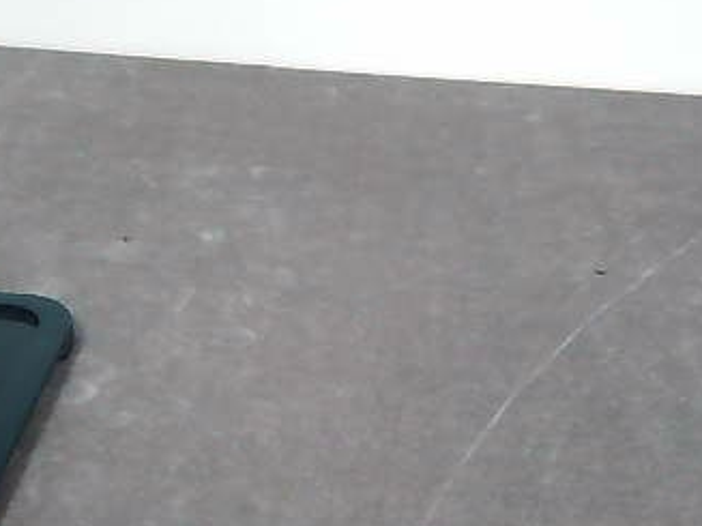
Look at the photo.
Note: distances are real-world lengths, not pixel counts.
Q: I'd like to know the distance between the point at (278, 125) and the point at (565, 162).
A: It comes to 175 millimetres.
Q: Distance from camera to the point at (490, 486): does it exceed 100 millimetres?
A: Yes.
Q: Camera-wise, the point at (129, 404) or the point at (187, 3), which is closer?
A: It looks like the point at (129, 404) is nearer.
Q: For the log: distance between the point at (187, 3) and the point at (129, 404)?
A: About 415 millimetres apart.
